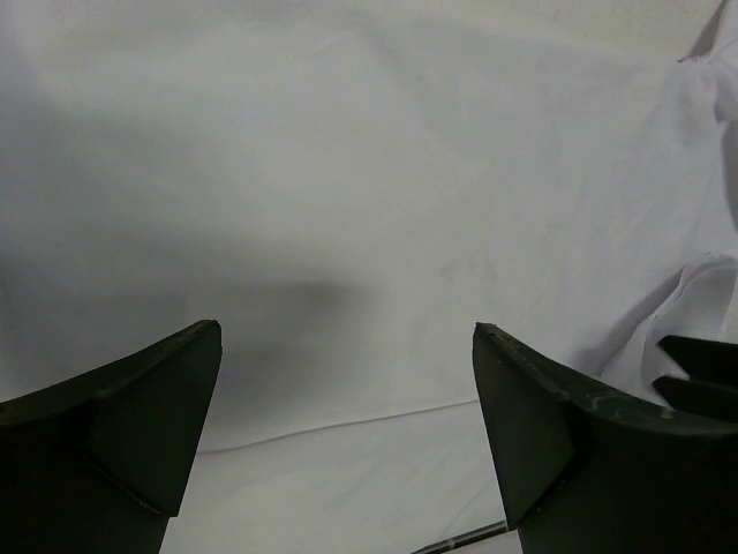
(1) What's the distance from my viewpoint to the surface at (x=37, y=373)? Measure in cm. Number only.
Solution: 16.1
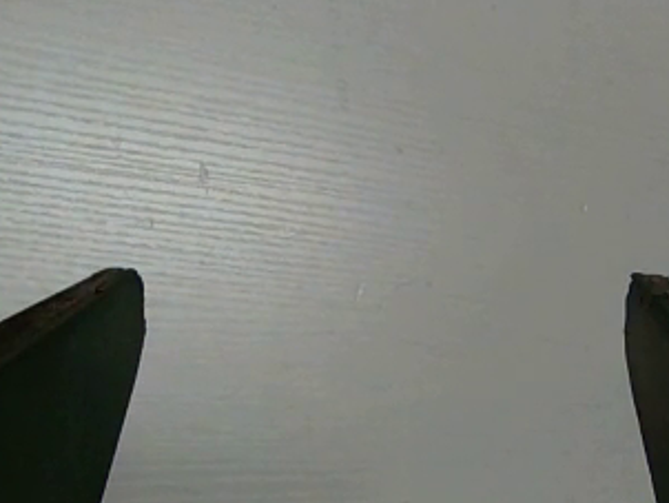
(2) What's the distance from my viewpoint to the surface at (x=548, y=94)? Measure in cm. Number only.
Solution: 37.7
